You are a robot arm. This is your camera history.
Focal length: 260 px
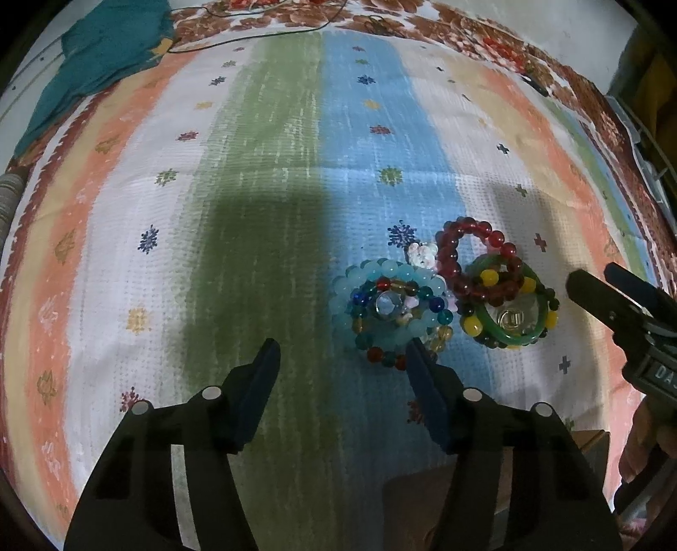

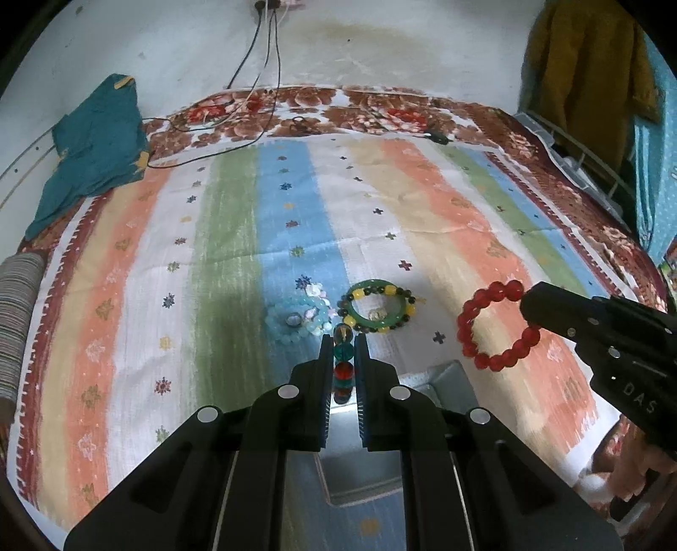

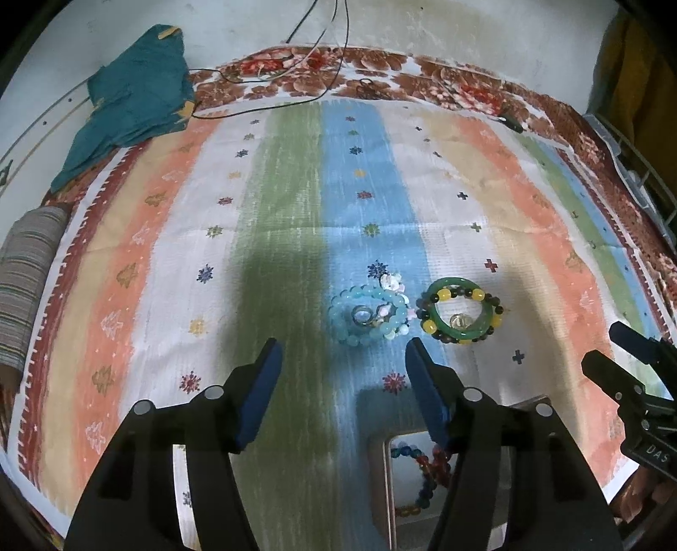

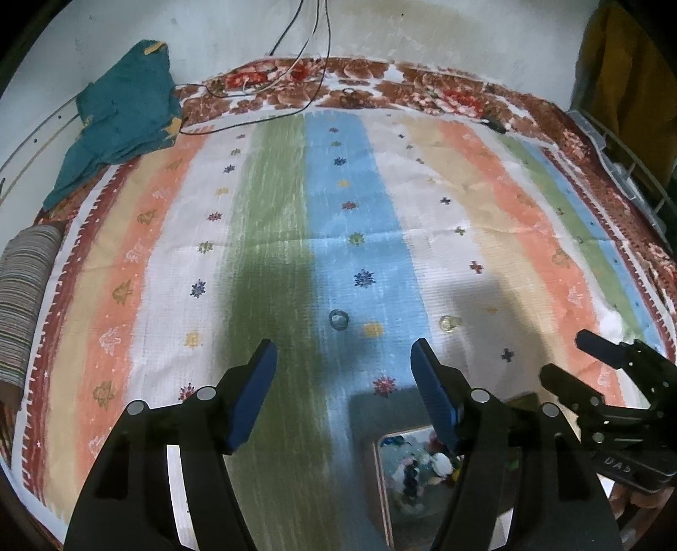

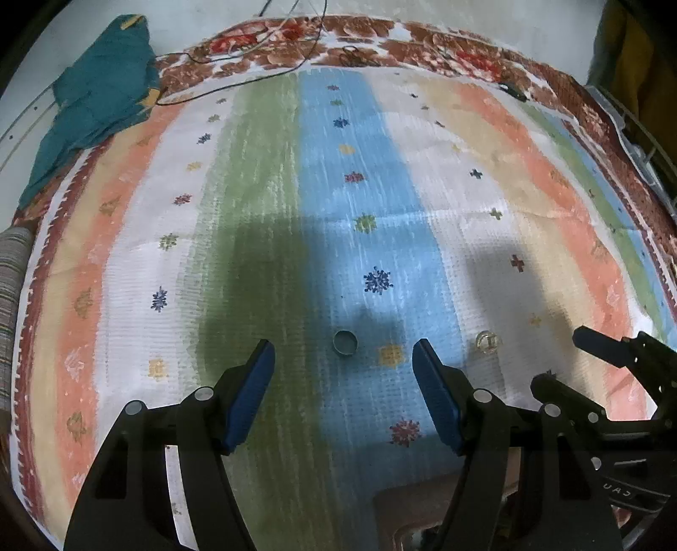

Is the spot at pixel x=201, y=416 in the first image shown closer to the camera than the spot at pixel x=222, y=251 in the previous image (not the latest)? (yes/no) yes
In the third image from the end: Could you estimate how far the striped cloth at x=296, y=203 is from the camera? roughly 31.9 centimeters
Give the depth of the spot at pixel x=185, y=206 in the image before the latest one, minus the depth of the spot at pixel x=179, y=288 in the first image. 18.9 centimeters
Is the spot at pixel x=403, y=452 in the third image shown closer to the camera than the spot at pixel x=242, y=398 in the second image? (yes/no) yes
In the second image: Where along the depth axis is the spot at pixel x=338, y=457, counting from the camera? roughly 20.2 centimeters
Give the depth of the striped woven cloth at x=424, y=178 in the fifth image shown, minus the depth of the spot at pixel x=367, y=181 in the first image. 6.2 centimeters
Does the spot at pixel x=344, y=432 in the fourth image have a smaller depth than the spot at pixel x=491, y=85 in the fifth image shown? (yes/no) yes
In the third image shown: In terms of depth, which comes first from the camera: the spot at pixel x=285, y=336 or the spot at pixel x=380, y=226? the spot at pixel x=285, y=336
